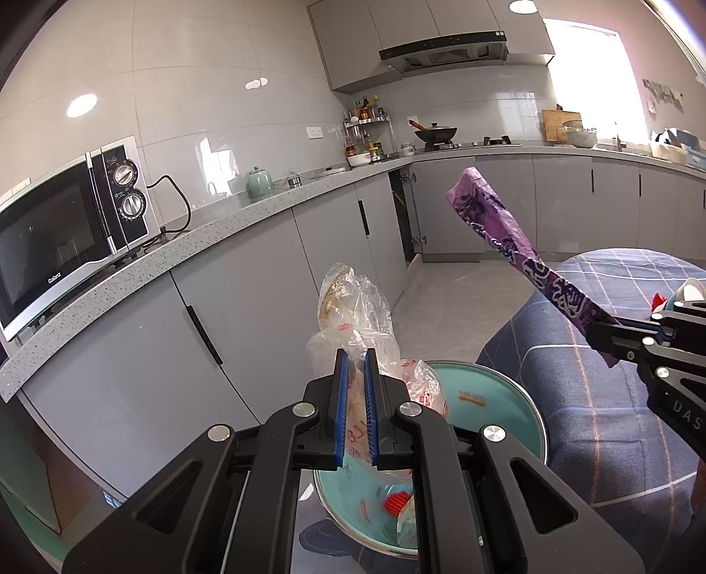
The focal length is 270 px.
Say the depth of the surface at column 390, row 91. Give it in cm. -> 186.7 cm
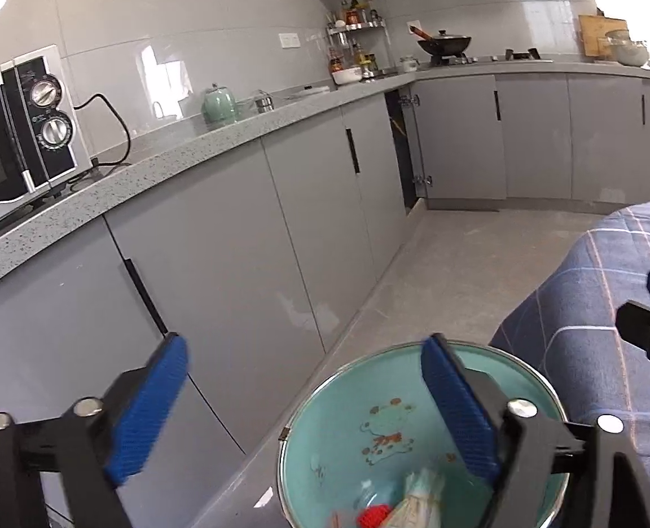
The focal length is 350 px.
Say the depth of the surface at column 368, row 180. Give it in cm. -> 118.3 cm
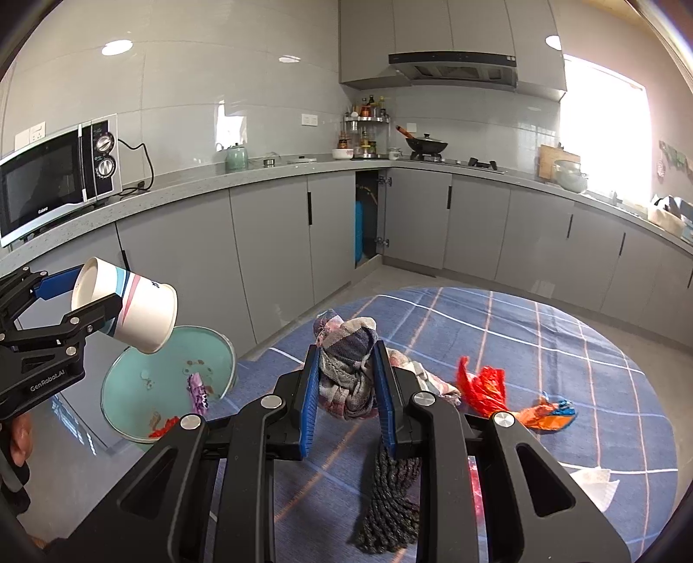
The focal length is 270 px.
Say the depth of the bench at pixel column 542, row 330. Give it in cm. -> 32.7 cm
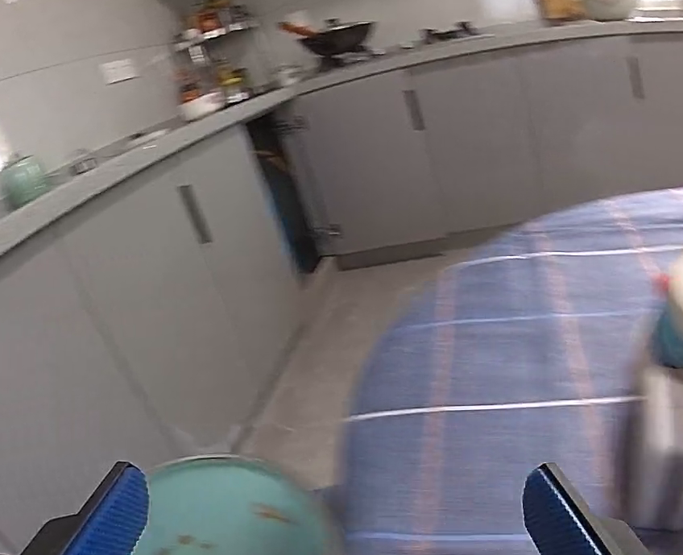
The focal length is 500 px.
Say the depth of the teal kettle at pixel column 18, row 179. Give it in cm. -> 114.1 cm
